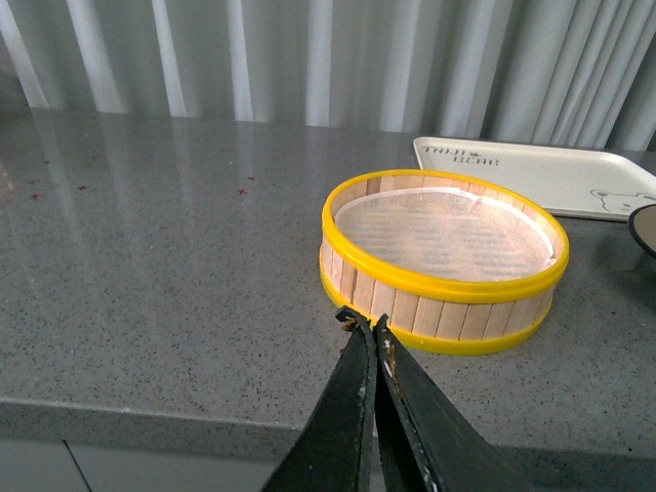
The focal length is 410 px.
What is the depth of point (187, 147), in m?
0.686
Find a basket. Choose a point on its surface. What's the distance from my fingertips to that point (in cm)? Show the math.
Where the fingertips would meet: pixel (363, 339), depth ≈ 10.2 cm
Basket: pixel (443, 313), depth ≈ 29.7 cm
Ahead = object depth − fingertip depth = 29.7 − 10.2 = 19.5 cm
Right of the fingertips ≈ 7.5 cm
Down from the fingertips ≈ 2.2 cm
Distance = √(ahead² + right² + down²) = √(19.5² + 7.5² + 2.2²) = 21.0 cm
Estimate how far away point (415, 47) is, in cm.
71.5
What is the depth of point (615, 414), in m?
0.278
